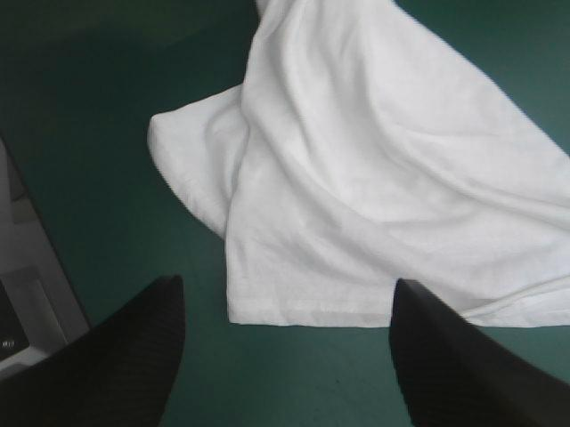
With respect to the fingers, the white T-shirt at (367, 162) is located on the right.
Depth-wise, along the approach, the white T-shirt lies in front of the fingers by 0.236 m.
